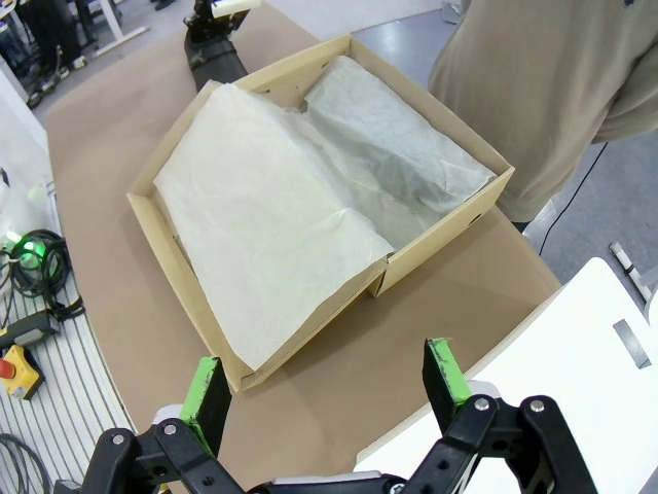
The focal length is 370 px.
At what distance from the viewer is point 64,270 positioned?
626 millimetres

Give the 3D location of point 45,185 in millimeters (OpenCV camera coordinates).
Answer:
(-726, -176, 744)

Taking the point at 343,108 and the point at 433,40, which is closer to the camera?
the point at 343,108

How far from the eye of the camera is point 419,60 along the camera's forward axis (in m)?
2.042

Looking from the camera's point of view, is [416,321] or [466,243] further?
[466,243]

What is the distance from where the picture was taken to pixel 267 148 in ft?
1.376

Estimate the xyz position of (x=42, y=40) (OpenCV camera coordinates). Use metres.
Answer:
(-2.075, -1.545, 1.772)

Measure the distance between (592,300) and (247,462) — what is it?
0.445 meters

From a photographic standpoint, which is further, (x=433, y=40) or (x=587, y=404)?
(x=433, y=40)

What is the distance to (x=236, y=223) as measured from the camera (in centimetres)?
43.2

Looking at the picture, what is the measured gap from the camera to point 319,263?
38.4 centimetres

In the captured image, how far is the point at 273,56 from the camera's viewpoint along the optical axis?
66.8 cm

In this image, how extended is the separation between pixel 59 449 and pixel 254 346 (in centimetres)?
49.1

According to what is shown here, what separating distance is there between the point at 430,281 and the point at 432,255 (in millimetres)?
35

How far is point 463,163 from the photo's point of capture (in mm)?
443

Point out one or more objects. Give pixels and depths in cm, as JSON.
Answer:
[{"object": "tan box", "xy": [163, 263], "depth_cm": 44.9}]

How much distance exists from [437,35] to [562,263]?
1751mm

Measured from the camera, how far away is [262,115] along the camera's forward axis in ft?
1.420
